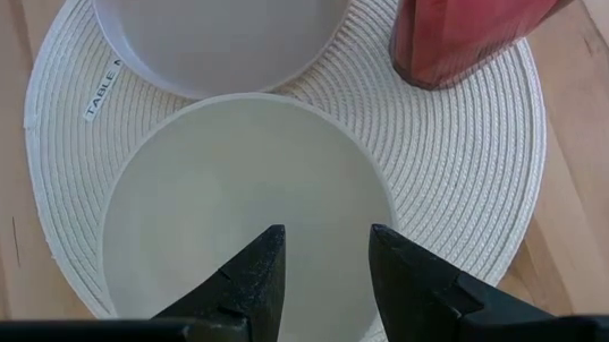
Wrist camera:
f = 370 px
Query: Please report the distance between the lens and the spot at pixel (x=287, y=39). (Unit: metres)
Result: 0.271
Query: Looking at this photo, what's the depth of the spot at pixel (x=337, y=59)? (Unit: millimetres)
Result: 271
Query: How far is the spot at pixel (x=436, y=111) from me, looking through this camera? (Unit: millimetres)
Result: 261
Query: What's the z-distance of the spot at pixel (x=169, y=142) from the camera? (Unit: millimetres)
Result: 200
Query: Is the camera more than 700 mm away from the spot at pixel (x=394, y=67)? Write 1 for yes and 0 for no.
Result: 0
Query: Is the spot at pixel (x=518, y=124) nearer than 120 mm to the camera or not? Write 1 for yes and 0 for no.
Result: 0
